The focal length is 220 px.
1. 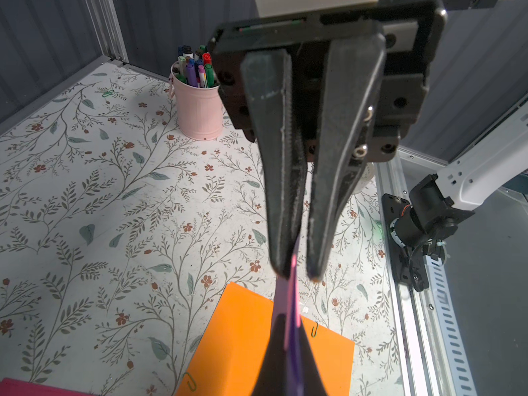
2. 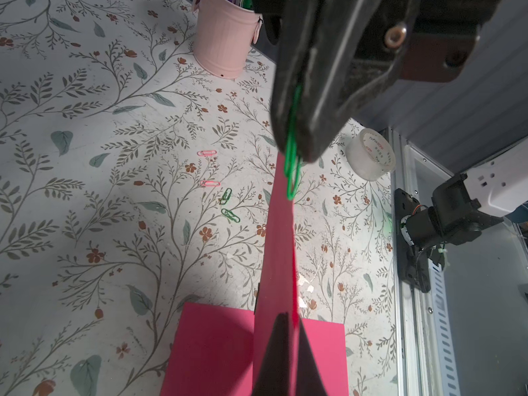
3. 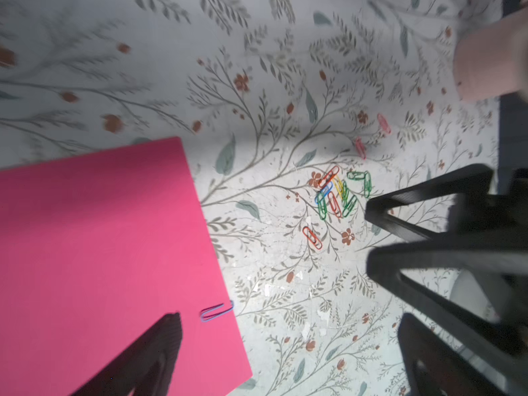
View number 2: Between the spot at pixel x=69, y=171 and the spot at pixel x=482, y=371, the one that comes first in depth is the spot at pixel x=69, y=171.
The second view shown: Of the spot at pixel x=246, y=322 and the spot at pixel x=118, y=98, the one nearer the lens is the spot at pixel x=246, y=322.
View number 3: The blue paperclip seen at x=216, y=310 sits eight inches from the camera.
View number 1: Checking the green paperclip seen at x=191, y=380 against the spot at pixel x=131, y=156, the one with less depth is the green paperclip seen at x=191, y=380.
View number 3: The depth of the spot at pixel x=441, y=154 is twelve inches.
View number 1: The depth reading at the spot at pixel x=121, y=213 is fifteen inches.
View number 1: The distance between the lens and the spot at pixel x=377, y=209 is nineteen inches.
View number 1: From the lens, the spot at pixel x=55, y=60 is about twenty inches away.
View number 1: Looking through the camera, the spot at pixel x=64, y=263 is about thirteen inches away.
